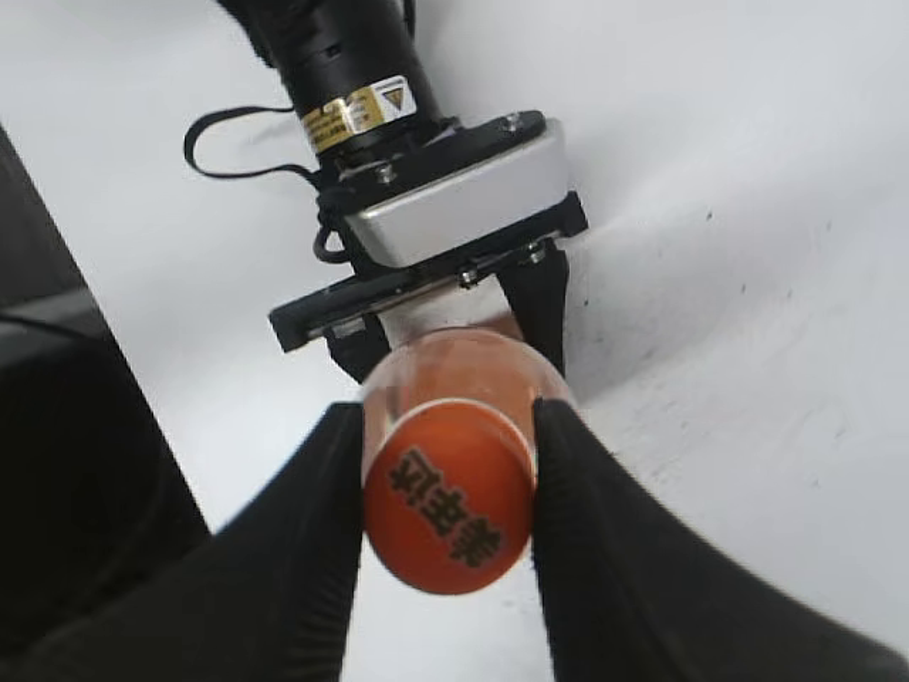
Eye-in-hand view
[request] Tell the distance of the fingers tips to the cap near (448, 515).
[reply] 1.5 centimetres
